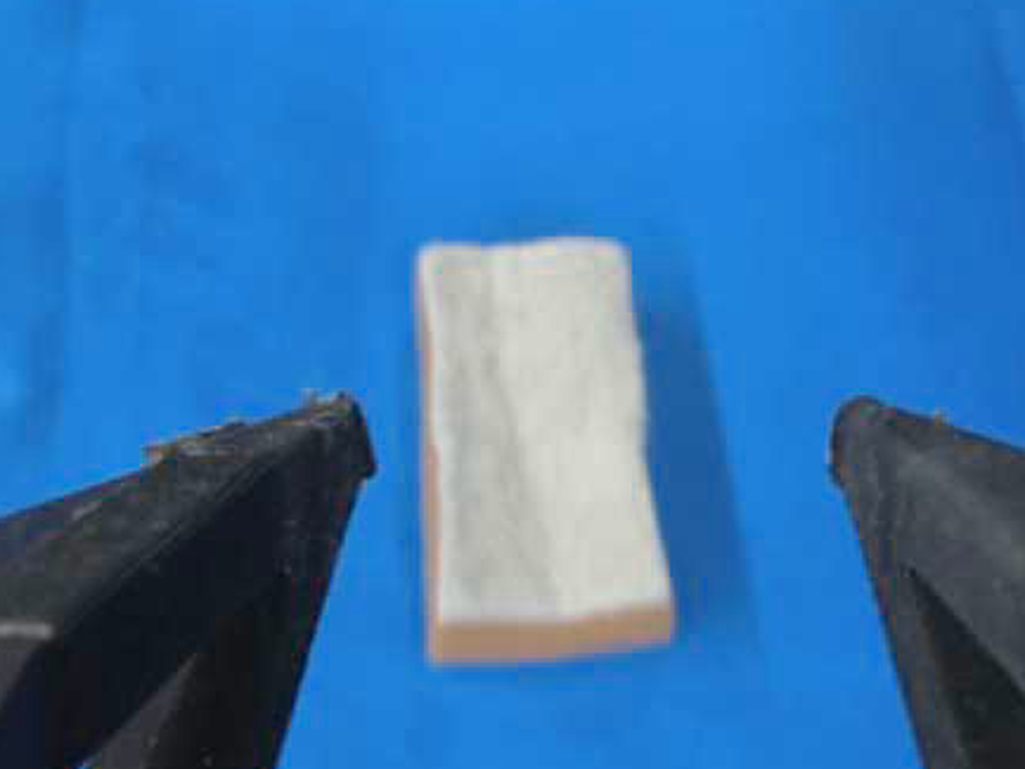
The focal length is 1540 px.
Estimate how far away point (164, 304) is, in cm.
42.6
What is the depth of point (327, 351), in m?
0.42
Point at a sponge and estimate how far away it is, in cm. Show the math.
Location: (540, 448)
Endpoints: (537, 240), (551, 659)
Apparent span = sqrt((551 - 537)^2 + (659 - 240)^2) = 419 px
True span ≈ 11.2 cm
Distance = focal length * true span / apparent span = 1540 * 11.2 / 419 = 41.2 cm
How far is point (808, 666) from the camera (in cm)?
38.9
